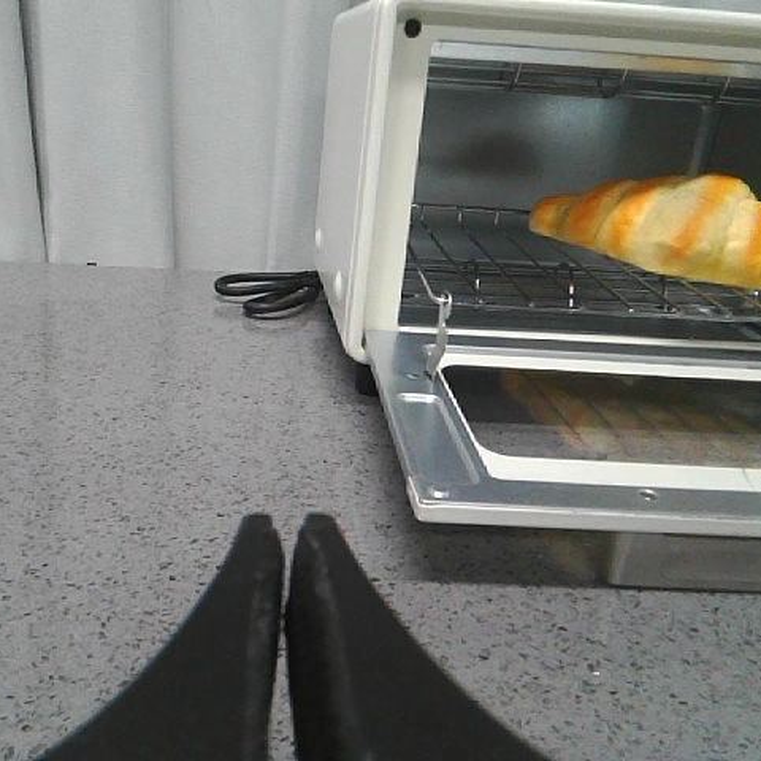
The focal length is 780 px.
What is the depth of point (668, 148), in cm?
59.1
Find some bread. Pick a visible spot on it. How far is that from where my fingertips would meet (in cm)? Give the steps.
Where the fingertips would meet: pixel (288, 571), depth ≈ 11.6 cm
Bread: pixel (696, 229), depth ≈ 39.2 cm
Forward = object depth - fingertip depth = 39.2 - 11.6 = 27.6 cm
Right of the fingertips ≈ 20.2 cm
Down from the fingertips ≈ -9.3 cm
Total distance = √(forward² + right² + down²) = √(27.6² + 20.2² + (-9.3)²) = 35.4 cm
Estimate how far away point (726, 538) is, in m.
0.27
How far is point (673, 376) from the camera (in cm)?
38.5
